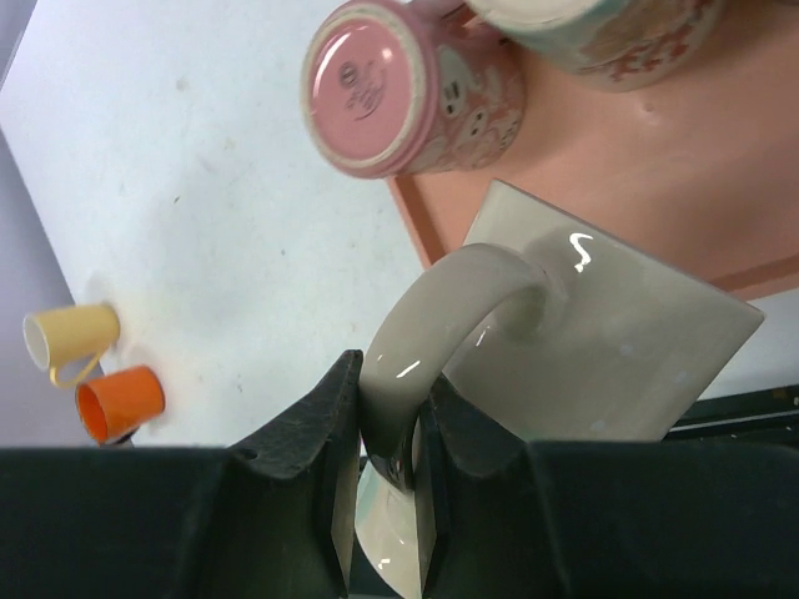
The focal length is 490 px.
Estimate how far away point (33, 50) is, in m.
0.699
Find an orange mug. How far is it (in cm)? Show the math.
Position in the image: (117, 402)
Edges: (82, 417), (160, 385)
Size in pixels = sqrt((160 - 82)**2 + (417 - 385)**2) = 84 px
True size ~ 11.5 cm
Depth = focal length * true size / size in pixels = 490 * 11.5 / 84 = 67.1 cm
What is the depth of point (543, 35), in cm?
17.2
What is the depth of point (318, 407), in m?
0.096
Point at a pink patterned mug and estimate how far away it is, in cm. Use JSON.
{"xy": [412, 90], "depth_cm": 22.3}
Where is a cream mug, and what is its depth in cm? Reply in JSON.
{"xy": [576, 337], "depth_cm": 12.3}
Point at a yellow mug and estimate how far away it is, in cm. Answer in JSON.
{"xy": [63, 336], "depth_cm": 67.7}
